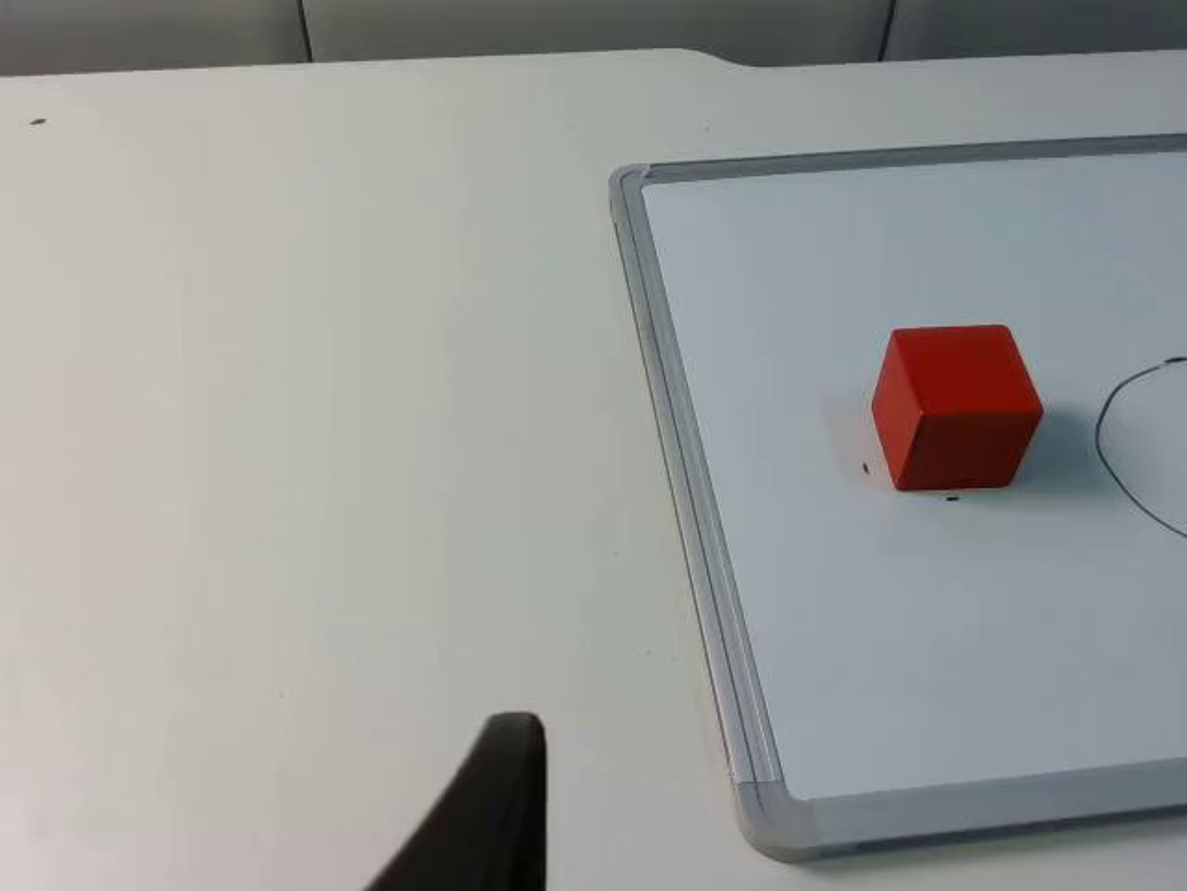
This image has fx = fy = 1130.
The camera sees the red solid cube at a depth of 44.7 centimeters.
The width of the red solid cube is 7.4 centimeters.
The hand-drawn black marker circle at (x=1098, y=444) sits 50.4 centimeters from the camera.
